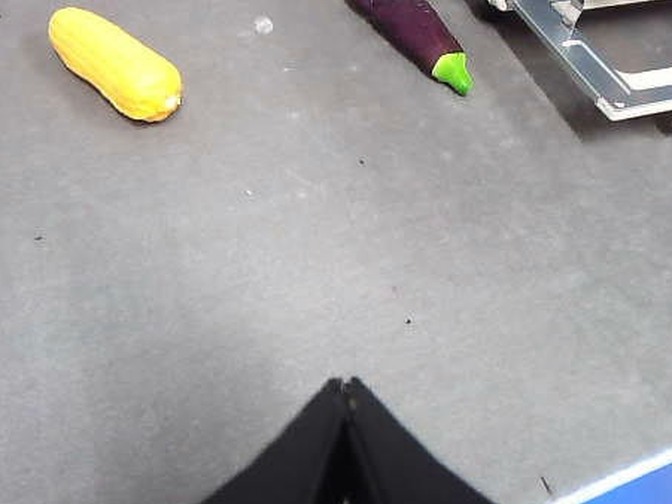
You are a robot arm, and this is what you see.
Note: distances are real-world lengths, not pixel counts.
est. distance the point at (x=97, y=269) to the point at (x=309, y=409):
32.8 centimetres.
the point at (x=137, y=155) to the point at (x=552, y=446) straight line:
32.4 centimetres.
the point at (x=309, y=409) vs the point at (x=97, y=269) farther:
The point at (x=97, y=269).
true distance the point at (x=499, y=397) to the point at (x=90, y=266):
25.4 centimetres.
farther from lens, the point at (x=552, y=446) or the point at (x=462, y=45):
The point at (x=462, y=45).
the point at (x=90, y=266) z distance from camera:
41.2 centimetres.
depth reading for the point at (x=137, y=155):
47.0 centimetres.
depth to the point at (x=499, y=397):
37.9 centimetres.
